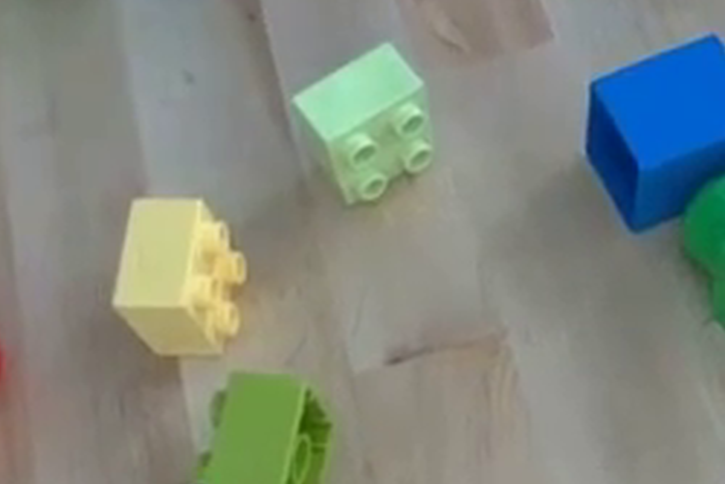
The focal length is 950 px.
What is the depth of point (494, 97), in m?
0.291
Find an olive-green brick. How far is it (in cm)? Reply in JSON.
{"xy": [268, 453], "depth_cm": 22.0}
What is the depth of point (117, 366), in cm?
26.6
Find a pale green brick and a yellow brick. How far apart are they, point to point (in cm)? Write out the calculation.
Pale green brick: pixel (366, 123), depth ≈ 25.4 cm
Yellow brick: pixel (178, 276), depth ≈ 23.9 cm
Difference across the image ≈ 6.3 cm
Depth difference = 25.4 - 23.9 = 1.5 cm
Total distance = √(difference across the image² + depth difference²) = √(6.3² + 1.5²) = 6.5 cm
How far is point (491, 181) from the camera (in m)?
0.280
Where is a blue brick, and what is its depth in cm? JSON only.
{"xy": [691, 126], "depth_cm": 24.5}
